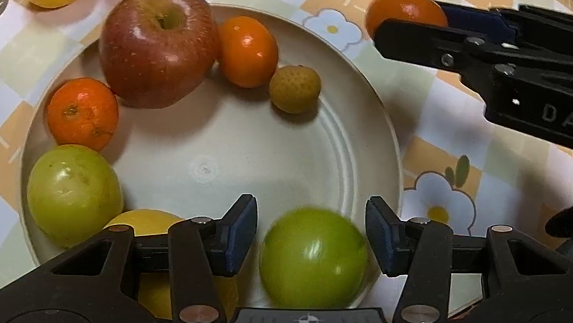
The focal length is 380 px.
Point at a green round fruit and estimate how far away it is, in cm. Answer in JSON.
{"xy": [312, 259], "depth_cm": 13.4}
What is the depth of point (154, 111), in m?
0.20
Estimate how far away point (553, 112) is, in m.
0.10
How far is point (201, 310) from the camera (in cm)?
6.2
